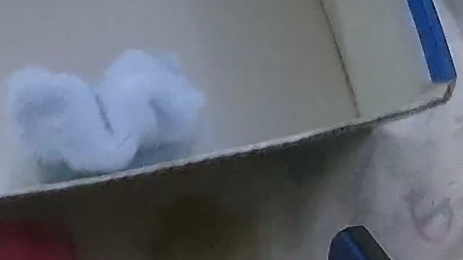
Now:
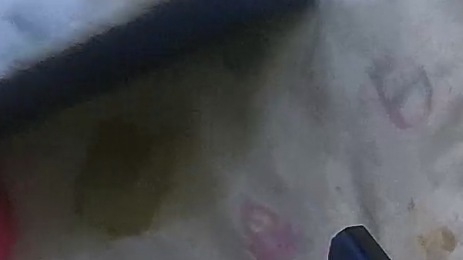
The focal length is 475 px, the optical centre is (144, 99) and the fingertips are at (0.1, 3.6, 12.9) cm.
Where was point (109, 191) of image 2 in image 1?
[174, 257]
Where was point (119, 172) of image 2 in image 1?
[186, 243]
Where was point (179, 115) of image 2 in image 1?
[245, 205]
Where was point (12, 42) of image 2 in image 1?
[151, 126]
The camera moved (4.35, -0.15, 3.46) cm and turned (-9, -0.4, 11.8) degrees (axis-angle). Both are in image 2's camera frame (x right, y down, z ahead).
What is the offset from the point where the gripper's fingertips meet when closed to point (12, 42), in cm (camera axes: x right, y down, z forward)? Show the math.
Match in image 1: (151, 126)
Lens distortion: small
Corrected for the turn = (151, 126) rotated by (9, 0.4, -11.8) degrees = (152, 49)
Parallax in x = 152 - 12 = 140 px
Pixels from centre = 152 - 144 = 8 px
Depth = (focal length * move right - pixels from centre * move ahead) / parallax = (475 * 4.35 - 8 * 3.46) / 140 = (2066.25 - 27.68) / 140 = 2038.57 / 140 = 14.6 cm
Right of the camera: about -4.2 cm
Down from the camera: about -1.8 cm
Offset = (right, down, depth) - fingertips = (-4.2, -1.8, 14.6) - (0.1, 3.6, 12.9) = (-4.3, -5.4, 1.7) cm
Would the fingertips close on that exact spot? no
